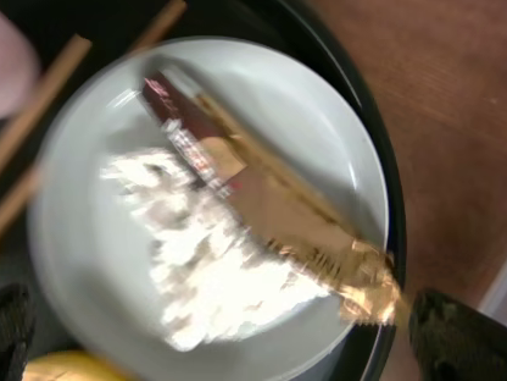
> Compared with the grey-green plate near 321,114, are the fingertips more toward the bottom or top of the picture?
bottom
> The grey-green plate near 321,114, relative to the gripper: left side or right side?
right
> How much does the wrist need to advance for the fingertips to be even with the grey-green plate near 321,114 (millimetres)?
128 mm
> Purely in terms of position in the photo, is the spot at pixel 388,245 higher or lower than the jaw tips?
higher
